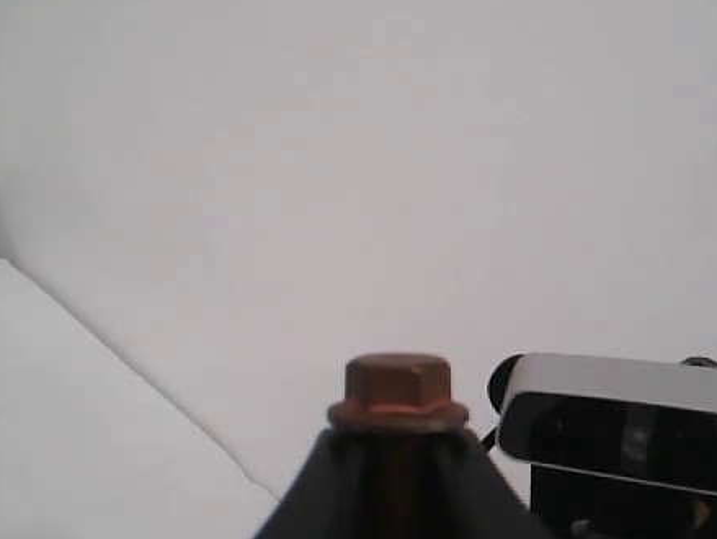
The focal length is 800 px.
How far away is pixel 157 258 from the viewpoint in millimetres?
704

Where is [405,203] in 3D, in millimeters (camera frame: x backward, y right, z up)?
(-626, 37, 52)

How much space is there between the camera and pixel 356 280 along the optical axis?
0.650 meters

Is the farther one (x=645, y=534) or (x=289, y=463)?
(x=289, y=463)

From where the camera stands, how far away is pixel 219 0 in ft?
2.103

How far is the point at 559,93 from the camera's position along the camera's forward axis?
57.4 centimetres

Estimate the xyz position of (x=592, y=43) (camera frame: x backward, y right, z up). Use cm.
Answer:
(-56.1, 16.3, 15.8)

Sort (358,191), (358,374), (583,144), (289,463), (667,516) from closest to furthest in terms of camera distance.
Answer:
(358,374)
(667,516)
(583,144)
(358,191)
(289,463)

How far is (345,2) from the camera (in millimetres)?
610

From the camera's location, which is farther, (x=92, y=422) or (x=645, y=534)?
(x=92, y=422)

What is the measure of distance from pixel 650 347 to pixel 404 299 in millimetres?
189

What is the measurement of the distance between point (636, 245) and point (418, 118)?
0.610 feet

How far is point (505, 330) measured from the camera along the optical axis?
620mm

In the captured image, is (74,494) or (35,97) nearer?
(74,494)

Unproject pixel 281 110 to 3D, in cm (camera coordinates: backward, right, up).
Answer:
(-64.3, -6.1, 12.6)

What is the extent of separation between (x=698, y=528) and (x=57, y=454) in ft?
1.675

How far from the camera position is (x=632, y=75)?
557 millimetres

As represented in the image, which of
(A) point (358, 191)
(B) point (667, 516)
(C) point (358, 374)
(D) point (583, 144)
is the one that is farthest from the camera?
(A) point (358, 191)

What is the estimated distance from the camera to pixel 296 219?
65.7 cm

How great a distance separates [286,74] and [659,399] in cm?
51.1

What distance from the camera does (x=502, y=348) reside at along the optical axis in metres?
0.624

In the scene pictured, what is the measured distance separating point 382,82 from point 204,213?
0.618 ft

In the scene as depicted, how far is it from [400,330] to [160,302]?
217 mm
